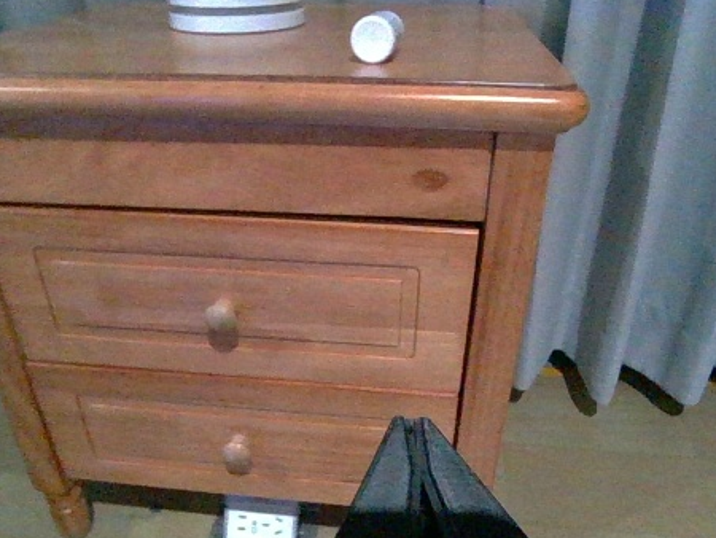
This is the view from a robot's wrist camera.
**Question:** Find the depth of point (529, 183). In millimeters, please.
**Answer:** Roughly 416 mm from the viewpoint.

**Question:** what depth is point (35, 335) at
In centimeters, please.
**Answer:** The depth is 52.9 cm.

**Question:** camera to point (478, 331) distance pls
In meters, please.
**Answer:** The camera is 0.475 m from point (478, 331).

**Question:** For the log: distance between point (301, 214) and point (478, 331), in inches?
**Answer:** I'd say 6.2 in.

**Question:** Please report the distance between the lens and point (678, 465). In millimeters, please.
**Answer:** I'd estimate 791 mm.

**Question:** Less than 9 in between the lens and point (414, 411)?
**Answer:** No

